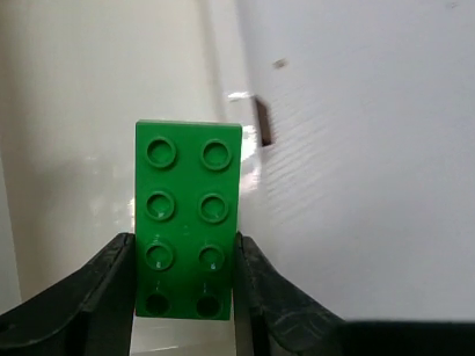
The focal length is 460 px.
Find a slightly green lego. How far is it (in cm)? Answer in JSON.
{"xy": [185, 160], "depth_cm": 13.5}
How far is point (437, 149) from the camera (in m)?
0.27
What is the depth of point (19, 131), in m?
0.28
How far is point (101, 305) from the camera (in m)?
0.09
